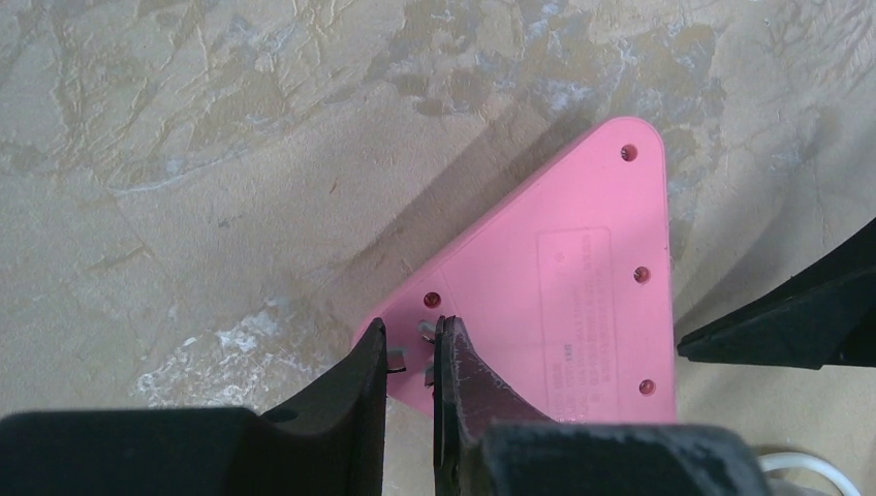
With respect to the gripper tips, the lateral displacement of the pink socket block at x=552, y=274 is 1.8 inches to the right.
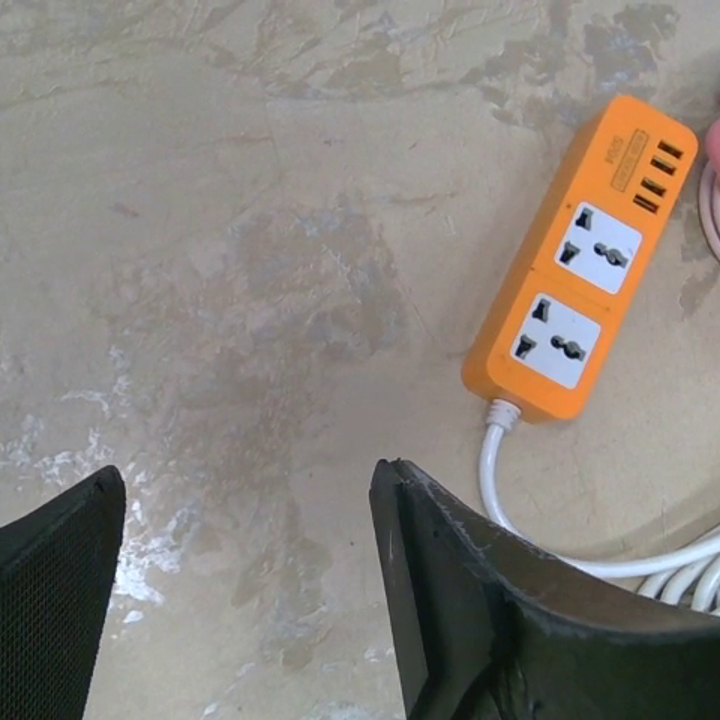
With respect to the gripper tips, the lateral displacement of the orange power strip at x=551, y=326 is 4.9 inches to the right.
